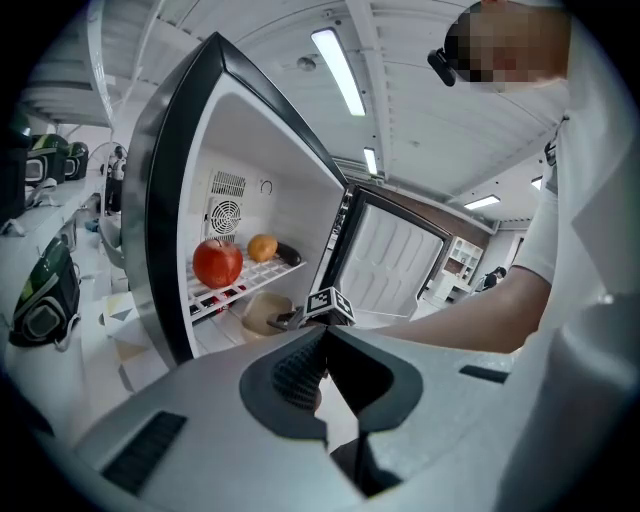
- the apple range from camera (m): 0.193
